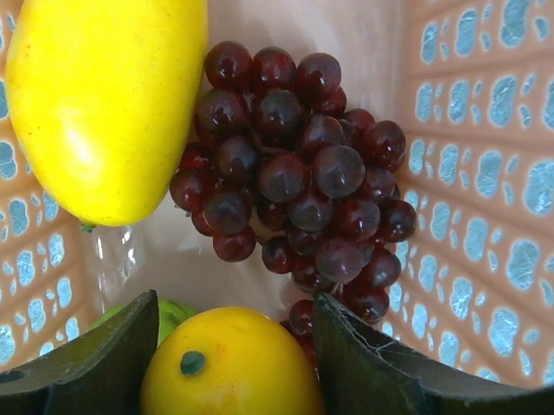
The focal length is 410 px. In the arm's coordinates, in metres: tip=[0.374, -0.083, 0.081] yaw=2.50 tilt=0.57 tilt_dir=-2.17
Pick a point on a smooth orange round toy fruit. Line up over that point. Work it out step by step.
Smooth orange round toy fruit: at (231, 408)
Where the gripper would land: (235, 297)
Error right in the picture ≈ 0.001 m
Error up in the picture ≈ -0.003 m
Picture right, in the arm's axes = (cos(yaw), sin(yaw)) = (cos(2.50), sin(2.50)) = (-0.801, 0.598)
Picture up, in the arm's axes = (-sin(yaw), cos(yaw)) = (-0.598, -0.801)
Move = error right × picture right + error up × picture up = 0.001 × (-0.801, 0.598) + (-0.003) × (-0.598, -0.801) = (0.001, 0.003) m
New position = tip + move = (0.374, -0.083) + (0.001, 0.003) = (0.375, -0.080) m
Length of the move = √(0.001² + 0.003²) = 0.003 m
Lined up before the move (within 0.02 m)? 0.003 < 0.02, so yes
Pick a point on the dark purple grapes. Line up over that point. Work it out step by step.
Dark purple grapes: at (304, 167)
Where the gripper would land: (235, 297)
Error right in the picture ≈ 0.024 m
Error up in the picture ≈ 0.046 m
Picture right, in the arm's axes = (cos(yaw), sin(yaw)) = (cos(2.50), sin(2.50)) = (-0.801, 0.598)
Picture up, in the arm's axes = (-sin(yaw), cos(yaw)) = (-0.598, -0.801)
Move = error right × picture right + error up × picture up = 0.024 × (-0.801, 0.598) + 0.046 × (-0.598, -0.801) = (-0.047, -0.022) m
New position = tip + move = (0.374, -0.083) + (-0.047, -0.022) = (0.327, -0.105) m
Length of the move = √((-0.047)² + (-0.022)²) = 0.052 m
Lined up before the move (within 0.02 m)? 0.052 ≥ 0.02, so no
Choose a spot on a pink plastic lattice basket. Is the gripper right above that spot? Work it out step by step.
Pink plastic lattice basket: at (490, 156)
Where the gripper would land: (235, 297)
Error right in the picture ≈ 0.082 m
Error up in the picture ≈ 0.052 m
Picture right, in the arm's axes = (cos(yaw), sin(yaw)) = (cos(2.50), sin(2.50)) = (-0.801, 0.598)
Picture up, in the arm's axes = (-sin(yaw), cos(yaw)) = (-0.598, -0.801)
Move = error right × picture right + error up × picture up = 0.082 × (-0.801, 0.598) + 0.052 × (-0.598, -0.801) = (-0.097, 0.007) m
New position = tip + move = (0.374, -0.083) + (-0.097, 0.007) = (0.277, -0.076) m
Length of the move = √((-0.097)² + 0.007²) = 0.097 m
Lined up (within 0.02 m)? 0.097 ≥ 0.02, so no
